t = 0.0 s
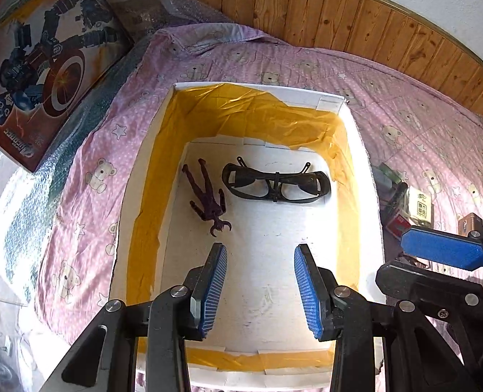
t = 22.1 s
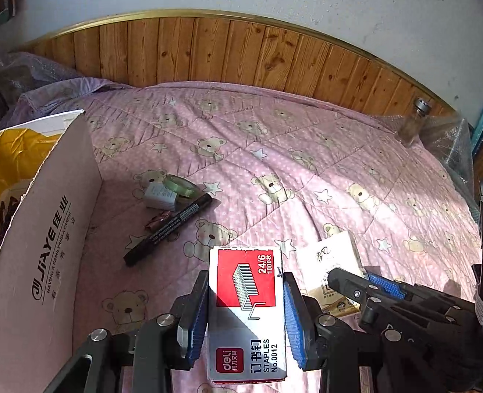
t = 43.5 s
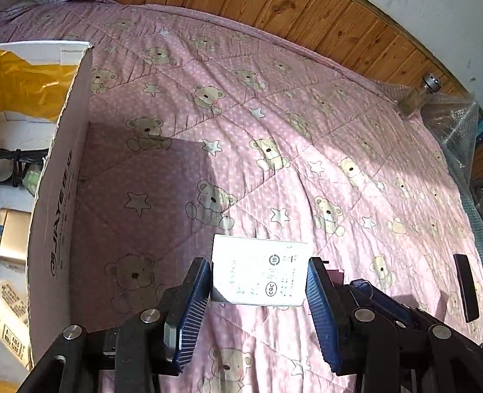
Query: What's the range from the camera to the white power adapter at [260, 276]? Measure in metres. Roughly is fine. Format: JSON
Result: {"result_m": 0.11}
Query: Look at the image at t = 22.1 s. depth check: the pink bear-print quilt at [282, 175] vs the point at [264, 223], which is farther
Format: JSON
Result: {"result": "pink bear-print quilt at [282, 175]"}
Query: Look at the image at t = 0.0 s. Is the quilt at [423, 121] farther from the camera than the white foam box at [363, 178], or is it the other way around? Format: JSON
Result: {"result": "quilt"}
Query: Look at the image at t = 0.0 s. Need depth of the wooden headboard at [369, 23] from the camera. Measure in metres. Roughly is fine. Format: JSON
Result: {"result_m": 0.39}
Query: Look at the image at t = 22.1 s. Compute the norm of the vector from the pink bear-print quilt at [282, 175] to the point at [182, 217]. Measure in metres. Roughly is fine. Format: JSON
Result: {"result_m": 0.18}
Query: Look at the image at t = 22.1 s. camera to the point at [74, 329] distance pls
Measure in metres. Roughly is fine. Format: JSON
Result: {"result_m": 0.15}
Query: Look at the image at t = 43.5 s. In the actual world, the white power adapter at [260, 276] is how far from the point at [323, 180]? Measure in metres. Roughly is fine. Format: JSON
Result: {"result_m": 0.33}
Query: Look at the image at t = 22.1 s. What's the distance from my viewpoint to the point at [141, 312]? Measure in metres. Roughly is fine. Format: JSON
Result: {"result_m": 0.19}
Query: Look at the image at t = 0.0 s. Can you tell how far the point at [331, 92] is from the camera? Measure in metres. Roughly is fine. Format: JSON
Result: {"result_m": 0.43}
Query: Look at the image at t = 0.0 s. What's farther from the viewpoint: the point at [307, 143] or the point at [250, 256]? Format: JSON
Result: {"result": "point at [307, 143]"}
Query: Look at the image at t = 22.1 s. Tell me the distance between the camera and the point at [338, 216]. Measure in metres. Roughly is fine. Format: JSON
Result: {"result_m": 0.32}
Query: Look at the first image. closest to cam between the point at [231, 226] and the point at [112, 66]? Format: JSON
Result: {"result": "point at [231, 226]"}
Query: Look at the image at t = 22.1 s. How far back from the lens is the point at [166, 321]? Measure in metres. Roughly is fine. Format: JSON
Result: {"result_m": 0.07}
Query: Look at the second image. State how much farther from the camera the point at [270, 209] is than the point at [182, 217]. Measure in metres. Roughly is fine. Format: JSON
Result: {"result_m": 0.05}
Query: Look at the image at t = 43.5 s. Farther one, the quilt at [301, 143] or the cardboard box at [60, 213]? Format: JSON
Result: {"result": "quilt"}
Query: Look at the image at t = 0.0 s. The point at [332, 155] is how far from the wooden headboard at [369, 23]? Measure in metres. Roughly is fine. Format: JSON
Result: {"result_m": 0.47}
